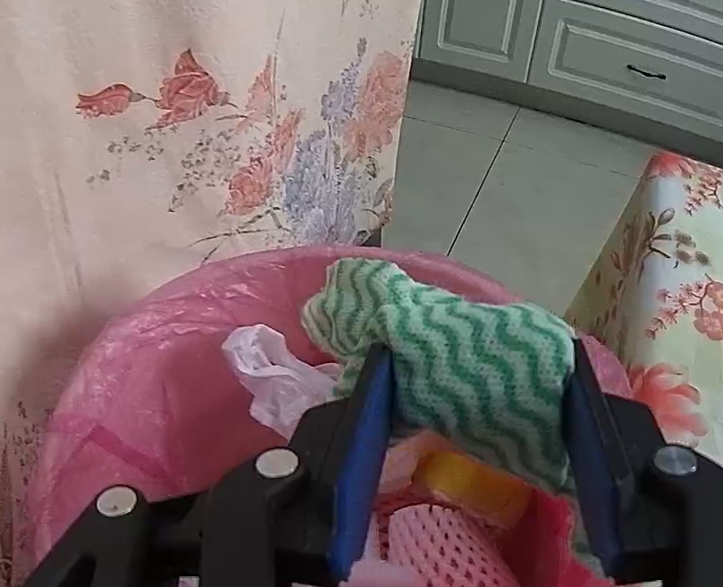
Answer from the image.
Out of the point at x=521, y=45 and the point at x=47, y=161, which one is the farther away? The farther one is the point at x=521, y=45.
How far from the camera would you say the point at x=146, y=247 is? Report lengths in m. The camera is 0.3 metres from the point at x=146, y=247.
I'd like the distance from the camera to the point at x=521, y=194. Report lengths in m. It's about 1.4 metres away.
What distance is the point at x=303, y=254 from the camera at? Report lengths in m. It's 0.3 metres away.
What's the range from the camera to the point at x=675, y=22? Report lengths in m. That's 1.3 metres.
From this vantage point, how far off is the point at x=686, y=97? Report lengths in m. The point at x=686, y=97 sits about 1.4 metres away.
